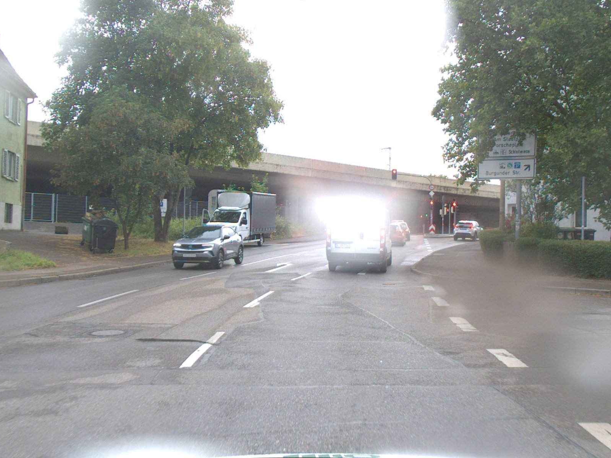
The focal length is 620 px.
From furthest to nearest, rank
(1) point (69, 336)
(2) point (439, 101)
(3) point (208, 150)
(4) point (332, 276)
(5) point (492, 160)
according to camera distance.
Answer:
(3) point (208, 150)
(2) point (439, 101)
(5) point (492, 160)
(4) point (332, 276)
(1) point (69, 336)

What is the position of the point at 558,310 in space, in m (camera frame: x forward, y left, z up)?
(11.74, -4.79, -1.48)

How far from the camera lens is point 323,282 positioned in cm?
1740

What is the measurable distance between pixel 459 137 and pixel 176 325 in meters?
16.9

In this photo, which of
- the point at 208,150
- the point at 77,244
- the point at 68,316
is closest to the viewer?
the point at 68,316

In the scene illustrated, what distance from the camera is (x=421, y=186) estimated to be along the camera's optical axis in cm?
7465

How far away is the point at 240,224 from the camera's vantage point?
3557cm

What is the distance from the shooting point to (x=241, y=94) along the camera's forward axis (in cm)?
3131

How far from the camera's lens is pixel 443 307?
12345mm

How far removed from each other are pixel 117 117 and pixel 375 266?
41.4 ft

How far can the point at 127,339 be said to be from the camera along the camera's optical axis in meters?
8.40

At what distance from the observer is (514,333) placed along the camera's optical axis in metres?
9.13

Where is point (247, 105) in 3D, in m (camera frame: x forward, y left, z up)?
(32.51, 3.06, 6.22)

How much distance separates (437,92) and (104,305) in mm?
17951

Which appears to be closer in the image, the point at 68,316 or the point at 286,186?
the point at 68,316

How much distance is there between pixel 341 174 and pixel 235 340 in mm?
58815

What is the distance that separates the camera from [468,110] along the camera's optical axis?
24229 mm

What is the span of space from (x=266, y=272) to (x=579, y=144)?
10.5 m

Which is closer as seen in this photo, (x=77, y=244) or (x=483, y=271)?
(x=483, y=271)

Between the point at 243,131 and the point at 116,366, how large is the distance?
87.4 feet

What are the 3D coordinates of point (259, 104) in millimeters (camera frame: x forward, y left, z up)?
(33829, 2535, 6540)

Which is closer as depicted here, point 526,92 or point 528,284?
point 528,284

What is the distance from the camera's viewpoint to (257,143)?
109 ft
